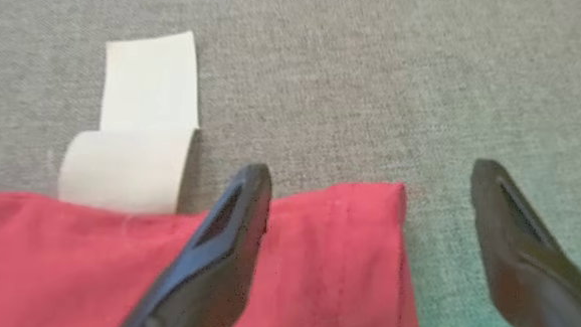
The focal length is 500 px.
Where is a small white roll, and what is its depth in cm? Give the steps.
Location: (124, 164)
Edge pixels: (60, 170), (184, 170)
Apparent size = 184 − 60 = 124 px
Physical size ≈ 3.0 cm
Distance from the camera = focal length × physical size ÷ apparent size = 500 × 3.0 ÷ 124 = 12.1 cm
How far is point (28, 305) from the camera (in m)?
0.102
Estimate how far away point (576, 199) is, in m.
0.131
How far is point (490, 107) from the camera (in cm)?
14.4
